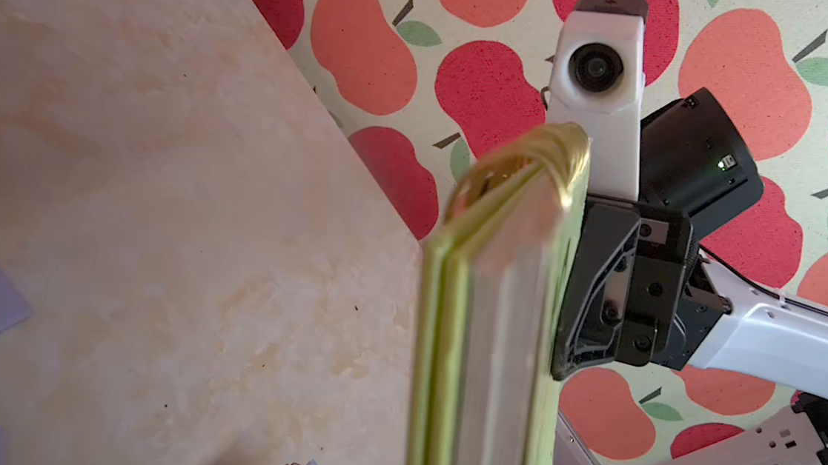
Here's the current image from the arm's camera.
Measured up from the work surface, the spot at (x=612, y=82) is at 13.4 inches.
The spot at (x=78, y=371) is 0.0 inches above the work surface.
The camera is 13.5 inches above the work surface.
